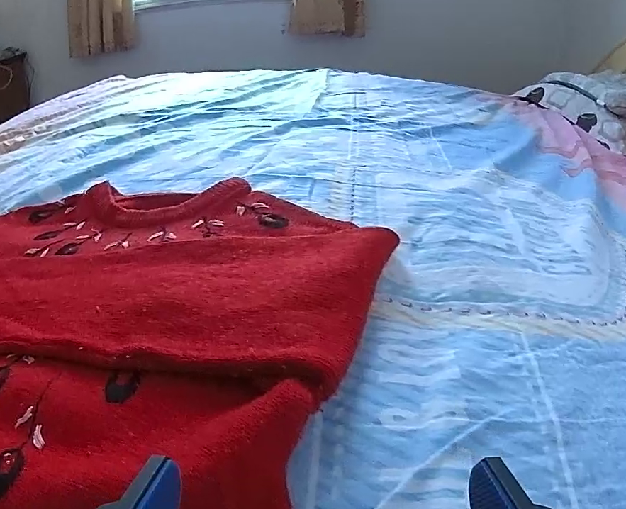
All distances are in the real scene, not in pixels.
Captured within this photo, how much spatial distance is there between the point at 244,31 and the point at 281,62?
248 mm

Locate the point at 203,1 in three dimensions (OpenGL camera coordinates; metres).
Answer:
(-0.535, 1.294, -1.882)

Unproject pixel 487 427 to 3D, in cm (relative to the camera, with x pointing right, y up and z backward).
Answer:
(8.5, -8.0, -18.6)

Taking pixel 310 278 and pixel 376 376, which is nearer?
pixel 376 376

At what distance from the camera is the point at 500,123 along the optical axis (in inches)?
30.69

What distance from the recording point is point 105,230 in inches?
13.98

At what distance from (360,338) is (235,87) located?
2.967 ft

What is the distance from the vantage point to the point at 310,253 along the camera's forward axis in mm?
294

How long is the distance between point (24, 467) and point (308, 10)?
205.2 centimetres

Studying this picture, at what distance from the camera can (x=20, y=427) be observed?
0.548 feet

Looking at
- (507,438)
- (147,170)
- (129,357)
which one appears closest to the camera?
(507,438)

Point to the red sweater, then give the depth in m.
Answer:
(57, 423), 0.171 m

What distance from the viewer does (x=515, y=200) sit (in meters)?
0.44

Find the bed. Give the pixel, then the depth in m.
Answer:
(461,295), 0.287 m

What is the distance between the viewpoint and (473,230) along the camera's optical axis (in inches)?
14.40

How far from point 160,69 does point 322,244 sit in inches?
84.68

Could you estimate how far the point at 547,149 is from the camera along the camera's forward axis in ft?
2.16

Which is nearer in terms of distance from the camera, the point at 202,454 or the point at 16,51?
the point at 202,454

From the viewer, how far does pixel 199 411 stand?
18.3cm
